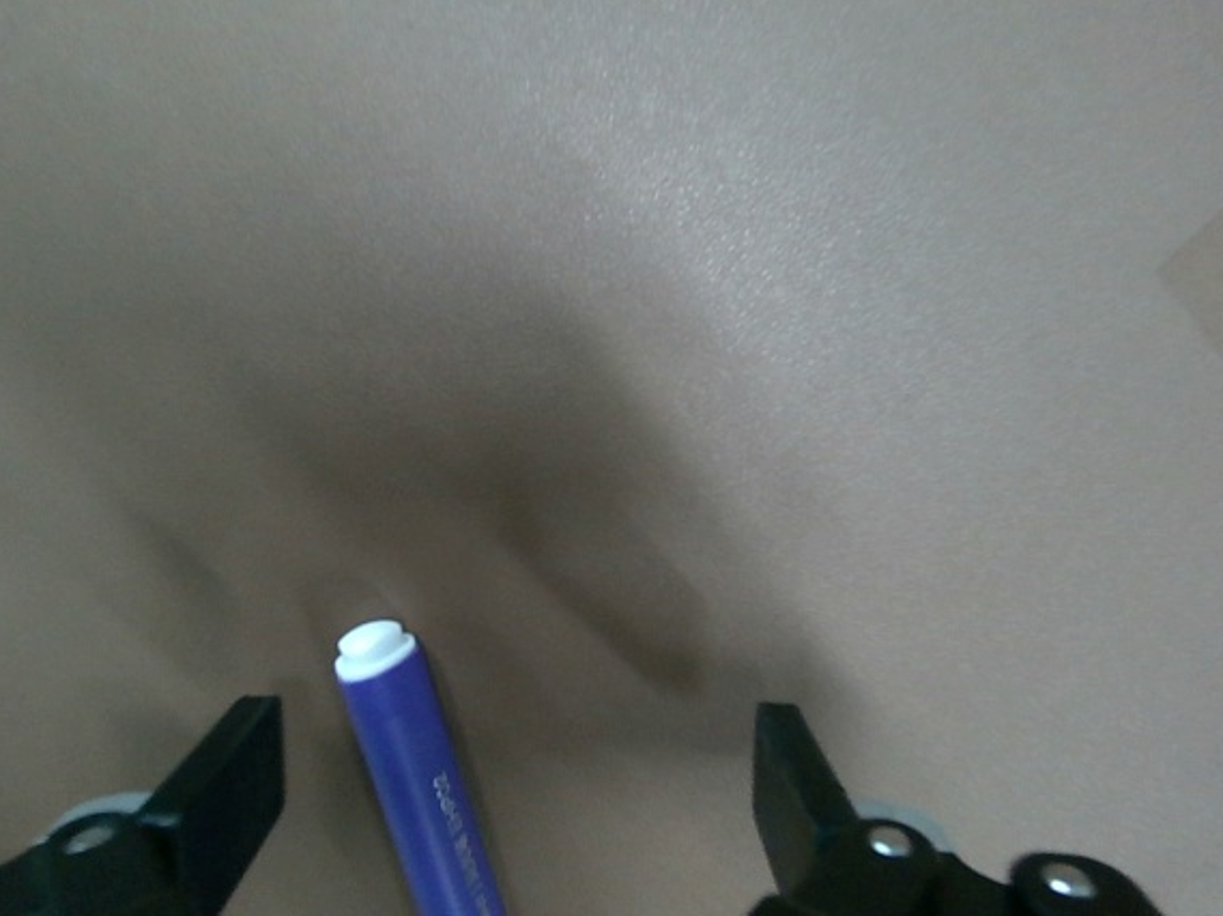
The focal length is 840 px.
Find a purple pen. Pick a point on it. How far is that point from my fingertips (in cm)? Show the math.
Where the fingertips would meet: at (519, 724), depth ≈ 16.4 cm
Purple pen: at (381, 663), depth ≈ 15.0 cm
Forward = object depth - fingertip depth = 15.0 - 16.4 = -1.4 cm
Right of the fingertips ≈ -2.4 cm
Down from the fingertips ≈ -1.7 cm
Straight-line distance = √(forward² + right² + down²) = √((-1.4)² + (-2.4)² + (-1.7)²) = 3.3 cm
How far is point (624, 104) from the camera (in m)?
0.144
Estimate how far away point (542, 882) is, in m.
0.167
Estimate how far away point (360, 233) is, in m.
0.148
